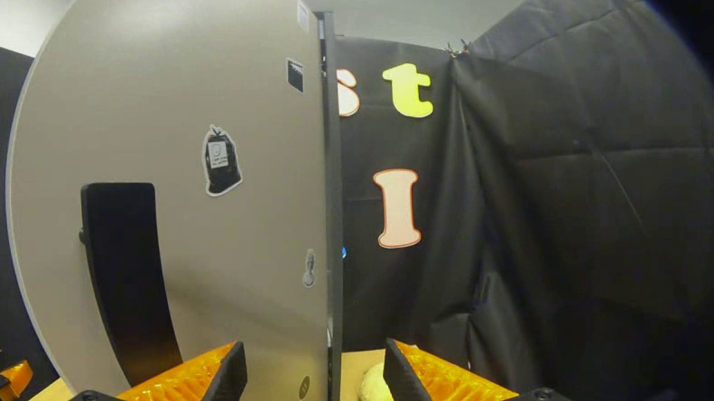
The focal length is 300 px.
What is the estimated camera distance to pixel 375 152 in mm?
984

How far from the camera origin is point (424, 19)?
111.5 cm

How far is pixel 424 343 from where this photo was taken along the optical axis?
0.979 metres

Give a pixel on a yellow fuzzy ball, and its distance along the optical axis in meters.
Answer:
[375, 392], 0.524 meters

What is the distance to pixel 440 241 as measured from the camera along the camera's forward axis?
1020 mm

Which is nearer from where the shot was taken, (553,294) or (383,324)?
(553,294)

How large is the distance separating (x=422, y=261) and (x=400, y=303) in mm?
188

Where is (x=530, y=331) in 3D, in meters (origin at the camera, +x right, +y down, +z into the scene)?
(0.591, 0.455, 0.732)

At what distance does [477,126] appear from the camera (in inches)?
39.16

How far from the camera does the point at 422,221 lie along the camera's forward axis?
101.2cm

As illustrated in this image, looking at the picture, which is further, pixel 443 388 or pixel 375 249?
pixel 375 249

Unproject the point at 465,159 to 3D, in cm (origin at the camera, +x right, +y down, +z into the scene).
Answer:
(41.8, -18.1, 104.9)

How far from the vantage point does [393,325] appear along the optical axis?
96.1 cm

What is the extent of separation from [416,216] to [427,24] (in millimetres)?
1035

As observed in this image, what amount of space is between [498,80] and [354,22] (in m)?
0.682

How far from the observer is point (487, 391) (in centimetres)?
8.2

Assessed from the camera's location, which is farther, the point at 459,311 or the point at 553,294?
the point at 459,311

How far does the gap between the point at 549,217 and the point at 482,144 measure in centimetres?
41.6
